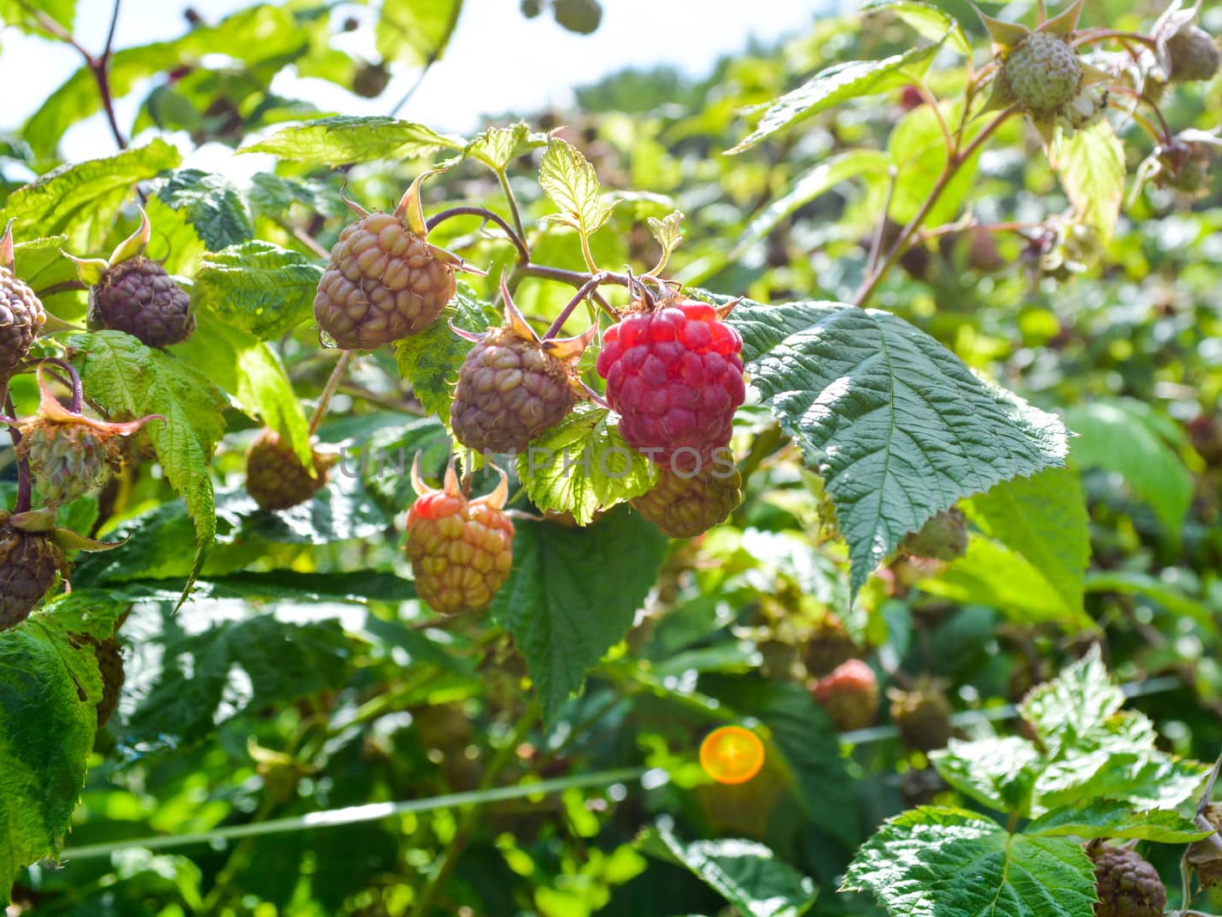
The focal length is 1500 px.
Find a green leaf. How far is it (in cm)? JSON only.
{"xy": [889, 418], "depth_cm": 19.5}
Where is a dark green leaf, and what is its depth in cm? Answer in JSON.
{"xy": [575, 596], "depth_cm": 25.5}
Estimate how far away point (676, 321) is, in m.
0.186
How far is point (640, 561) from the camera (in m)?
0.256
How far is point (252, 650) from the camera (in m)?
0.284
